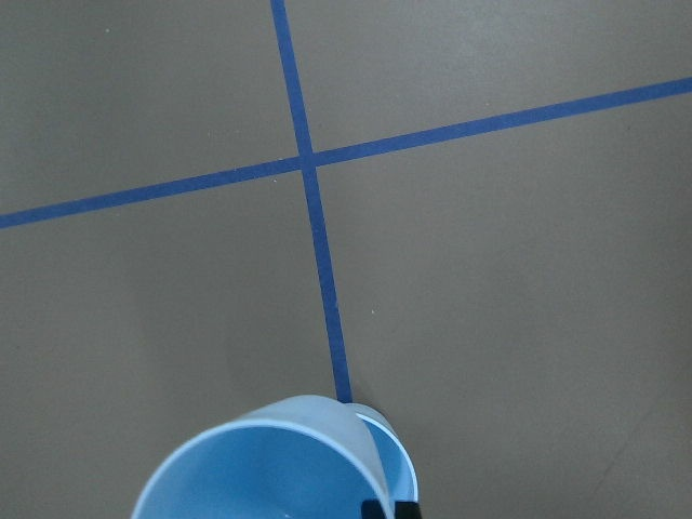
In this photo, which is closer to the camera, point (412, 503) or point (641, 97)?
point (412, 503)

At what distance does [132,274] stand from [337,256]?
0.481ft

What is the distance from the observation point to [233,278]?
34.6cm

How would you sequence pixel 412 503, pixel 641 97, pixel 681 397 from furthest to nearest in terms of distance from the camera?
pixel 641 97 → pixel 681 397 → pixel 412 503

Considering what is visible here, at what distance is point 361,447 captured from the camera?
0.583 ft

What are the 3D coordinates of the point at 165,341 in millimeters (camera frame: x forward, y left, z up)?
(346, 125, -58)

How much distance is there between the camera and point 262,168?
0.353m

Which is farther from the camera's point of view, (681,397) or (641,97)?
(641,97)

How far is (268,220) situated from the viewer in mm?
348

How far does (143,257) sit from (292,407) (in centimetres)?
20.5

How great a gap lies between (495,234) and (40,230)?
1.063 feet

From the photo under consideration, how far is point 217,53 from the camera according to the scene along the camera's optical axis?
14.35 inches

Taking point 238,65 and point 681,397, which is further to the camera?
point 238,65

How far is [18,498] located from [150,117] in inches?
11.17

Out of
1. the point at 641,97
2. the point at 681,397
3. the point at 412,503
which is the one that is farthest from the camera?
the point at 641,97

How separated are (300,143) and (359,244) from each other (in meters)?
0.084

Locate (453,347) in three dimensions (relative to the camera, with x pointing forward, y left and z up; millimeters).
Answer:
(328, -71, -59)

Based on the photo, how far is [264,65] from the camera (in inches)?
14.19

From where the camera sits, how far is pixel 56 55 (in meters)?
0.376

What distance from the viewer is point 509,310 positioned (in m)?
0.328

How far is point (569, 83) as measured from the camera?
1.112 feet

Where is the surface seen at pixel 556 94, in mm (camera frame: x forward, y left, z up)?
(339, -143, 111)

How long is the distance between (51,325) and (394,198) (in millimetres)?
259
